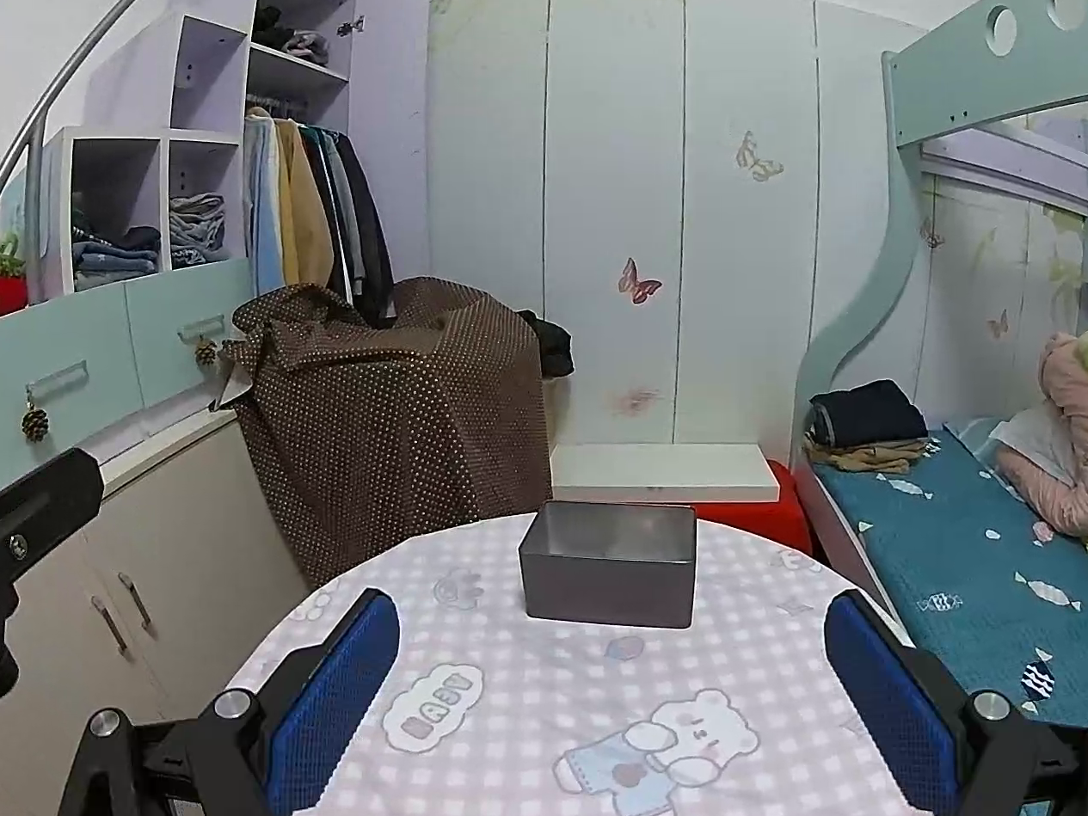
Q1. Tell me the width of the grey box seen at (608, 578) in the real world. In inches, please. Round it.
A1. 5 in

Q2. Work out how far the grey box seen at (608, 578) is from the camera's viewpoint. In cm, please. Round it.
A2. 41 cm

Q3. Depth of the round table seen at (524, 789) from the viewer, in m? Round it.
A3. 0.28 m

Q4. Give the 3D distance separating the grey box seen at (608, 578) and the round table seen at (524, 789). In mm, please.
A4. 181 mm

